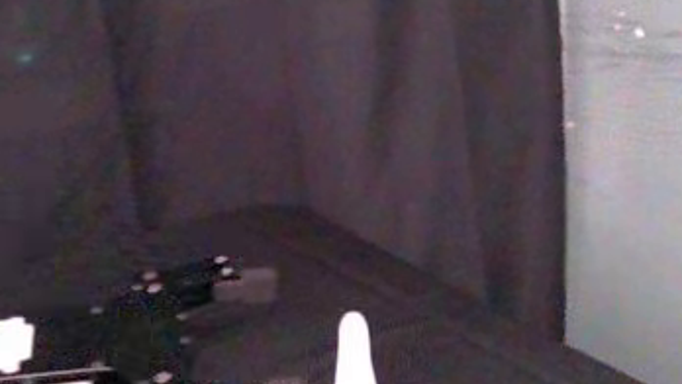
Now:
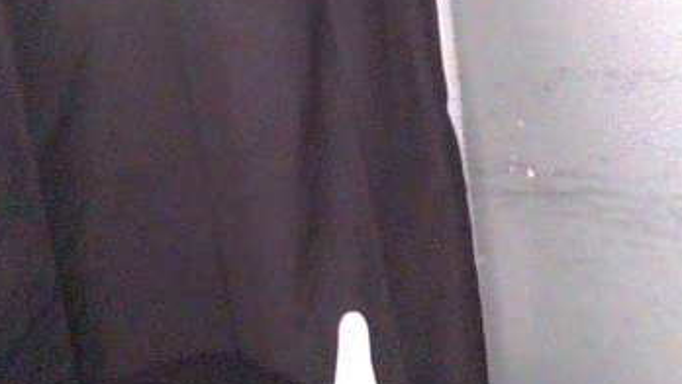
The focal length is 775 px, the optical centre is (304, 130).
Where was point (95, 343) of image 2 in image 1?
[159, 187]
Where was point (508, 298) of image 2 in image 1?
[597, 167]
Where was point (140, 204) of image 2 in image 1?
[208, 45]
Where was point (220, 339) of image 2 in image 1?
[287, 190]
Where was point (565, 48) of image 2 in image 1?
out of view
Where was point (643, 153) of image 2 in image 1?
out of view
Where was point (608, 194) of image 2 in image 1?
out of view
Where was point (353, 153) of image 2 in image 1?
[440, 1]
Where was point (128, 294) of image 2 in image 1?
[193, 139]
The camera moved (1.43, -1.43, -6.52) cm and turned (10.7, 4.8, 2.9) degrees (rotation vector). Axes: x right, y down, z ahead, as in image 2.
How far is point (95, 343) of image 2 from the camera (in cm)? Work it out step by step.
Match in image 1: (159, 187)
Lens distortion: small
Without the rotation = (159, 187) rotated by (-10.7, -4.8, -2.9) degrees = (91, 348)
Disparity in y = 348 - 343 = 5 px, too small to triangulate
Depth ≈ 88.2 cm
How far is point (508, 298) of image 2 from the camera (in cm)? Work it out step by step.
Match in image 1: (597, 167)
Lens distortion: small
Without the rotation = (597, 167) rotated by (-10.7, -4.8, -2.9) degrees = (536, 299)
Disparity in x = 536 - 508 = 28 px
Pixels from centre = 536 - 304 = 232 px
Depth = (focal length · move right - pixels from centre · move ahead) / disparity = (775 · 1.43 - 232 · (-6.52)) / 28 = (1108.25 - (-1512.64)) / 28 = 2620.89 / 28 = 93.6 cm
